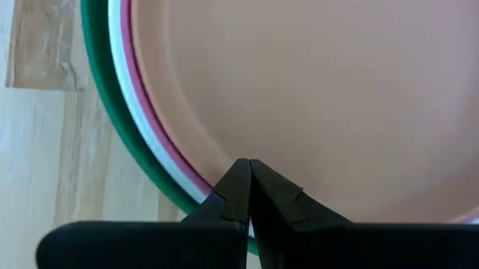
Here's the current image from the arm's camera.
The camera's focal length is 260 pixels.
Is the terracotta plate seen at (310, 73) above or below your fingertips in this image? Above.
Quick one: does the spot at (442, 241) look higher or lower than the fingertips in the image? Lower.
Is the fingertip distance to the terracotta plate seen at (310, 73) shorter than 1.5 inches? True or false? False.
